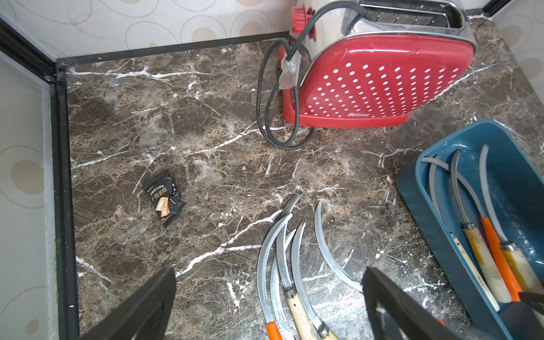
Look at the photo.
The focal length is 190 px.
Operator: What's the distance to the orange handle seen at (492, 235) from the camera position? Give it in cm. Roughly is fine.
Robot: 39cm
Operator: what length is the small black snack packet seen at (161, 190)
Give it in cm. Roughly is fine.
Robot: 8cm
